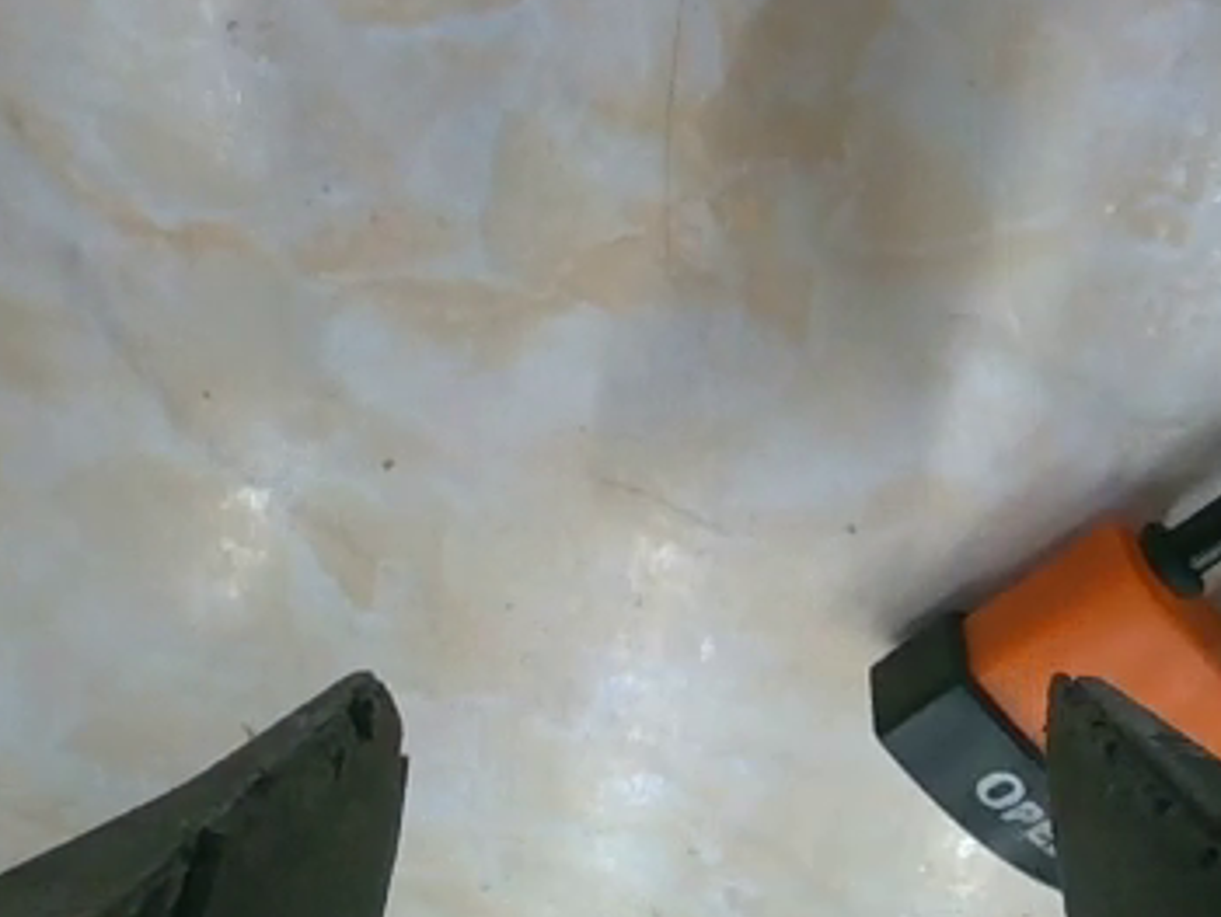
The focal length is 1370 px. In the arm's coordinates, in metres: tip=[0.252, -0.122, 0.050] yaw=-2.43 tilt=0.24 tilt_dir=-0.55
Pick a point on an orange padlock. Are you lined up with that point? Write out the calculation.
Orange padlock: pixel (1114, 608)
Spot straight below the gripper: (754, 494)
Error right in the image ~ 0.047 m
Error up in the image ~ -0.005 m
Image right, in the arm's axes = (cos(yaw), sin(yaw)) = (cos(-2.43), sin(-2.43)) = (-0.757, -0.653)
Image up, in the arm's axes = (-sin(yaw), cos(yaw)) = (0.653, -0.757)
Move = error right * image right + error up * image up = 0.047 * (-0.757, -0.653) + (-0.005) * (0.653, -0.757) = (-0.039, -0.027) m
Goal = tip + move = (0.252, -0.122) + (-0.039, -0.027) = (0.213, -0.149) m
Distance to move = sqrt((-0.039)**2 + (-0.027)**2) = 0.047 m
Lined up (within 0.02 m)? 0.047 >= 0.02, so no
